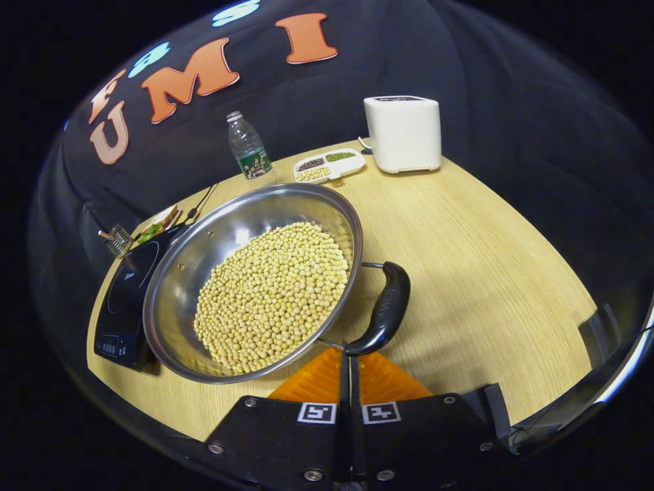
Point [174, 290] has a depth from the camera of 24.2 cm.
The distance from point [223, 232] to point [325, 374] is 27.0 cm.
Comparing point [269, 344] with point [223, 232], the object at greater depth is point [223, 232].
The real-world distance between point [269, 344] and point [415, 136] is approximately 39.1 cm.
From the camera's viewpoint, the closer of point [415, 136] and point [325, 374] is point [325, 374].
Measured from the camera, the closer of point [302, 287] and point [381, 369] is point [381, 369].
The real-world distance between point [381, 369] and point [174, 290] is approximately 28.1 cm.
